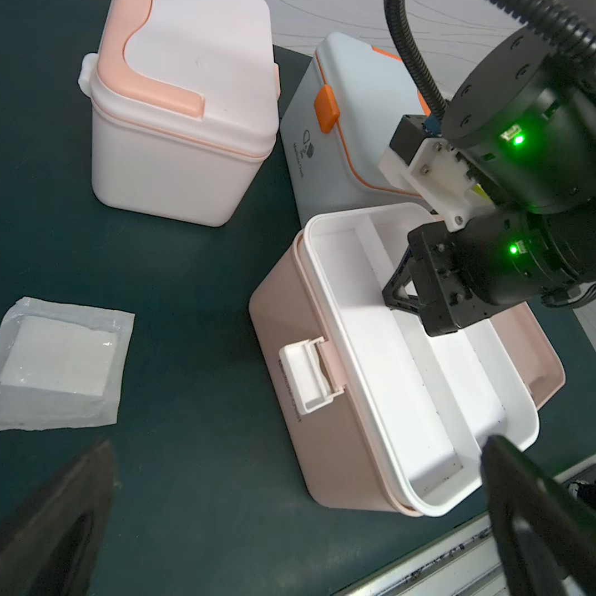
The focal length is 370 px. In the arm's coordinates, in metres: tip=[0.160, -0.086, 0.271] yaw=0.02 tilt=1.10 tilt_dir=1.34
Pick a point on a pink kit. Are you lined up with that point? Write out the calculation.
Pink kit: pixel (323, 448)
Where the gripper would land if lowered vertically: (150, 497)
Error right in the picture: about 0.124 m
Error up in the picture: about 0.033 m
Picture right, in the arm's axes = (cos(yaw), sin(yaw)) = (cos(0.02), sin(0.02)) = (1.000, 0.020)
Picture up, in the arm's axes = (-sin(yaw), cos(yaw)) = (-0.020, 1.000)
Move = error right * picture right + error up * picture up = 0.124 * (1.000, 0.020) + 0.033 * (-0.020, 1.000) = (0.123, 0.035) m
New position = tip + move = (0.160, -0.086) + (0.123, 0.035) = (0.283, -0.051) m
Distance to move = sqrt(0.123^2 + 0.035^2) = 0.128 m
Lined up (within 0.02 m)? 0.128 >= 0.02, so no
